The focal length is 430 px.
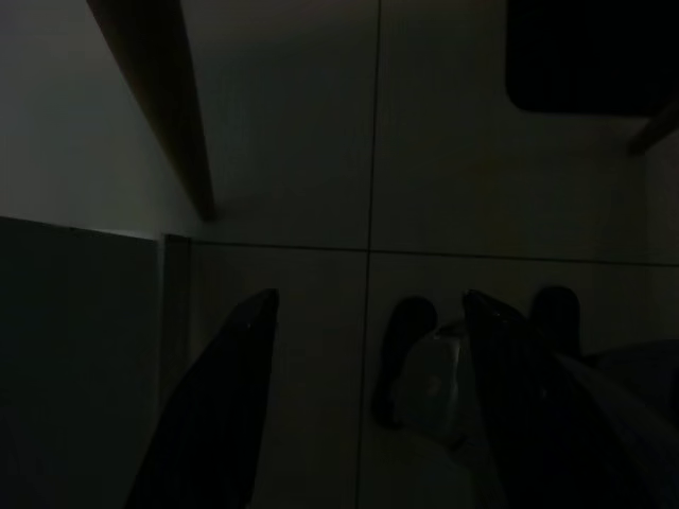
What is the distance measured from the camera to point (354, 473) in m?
0.592

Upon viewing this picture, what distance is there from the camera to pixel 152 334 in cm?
49.1

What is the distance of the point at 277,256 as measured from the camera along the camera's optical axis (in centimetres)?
59.7

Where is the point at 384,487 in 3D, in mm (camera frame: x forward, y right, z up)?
(592, 63, -326)

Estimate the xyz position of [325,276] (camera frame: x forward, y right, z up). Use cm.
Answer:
(59.8, -2.1, -2.9)

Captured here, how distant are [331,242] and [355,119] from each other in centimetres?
18.0

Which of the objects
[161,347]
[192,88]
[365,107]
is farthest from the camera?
[365,107]

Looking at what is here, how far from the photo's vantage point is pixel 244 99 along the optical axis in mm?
598

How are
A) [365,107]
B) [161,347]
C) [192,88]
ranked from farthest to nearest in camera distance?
1. [365,107]
2. [161,347]
3. [192,88]

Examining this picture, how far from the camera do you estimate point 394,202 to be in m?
0.604

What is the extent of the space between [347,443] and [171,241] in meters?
0.364

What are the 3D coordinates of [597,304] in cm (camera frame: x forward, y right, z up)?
(59.9, 36.8, -7.1)

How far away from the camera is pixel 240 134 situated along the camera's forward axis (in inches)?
23.49

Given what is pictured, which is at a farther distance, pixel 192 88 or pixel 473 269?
pixel 473 269

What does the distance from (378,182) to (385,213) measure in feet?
0.148

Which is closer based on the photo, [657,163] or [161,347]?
[161,347]

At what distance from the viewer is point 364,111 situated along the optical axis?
60.7 cm

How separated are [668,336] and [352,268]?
462 mm

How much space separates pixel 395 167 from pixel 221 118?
255 mm

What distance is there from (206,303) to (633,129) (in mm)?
668

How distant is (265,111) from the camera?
0.600 meters

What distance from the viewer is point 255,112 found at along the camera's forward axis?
23.58 inches

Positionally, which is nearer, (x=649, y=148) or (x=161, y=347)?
(x=161, y=347)
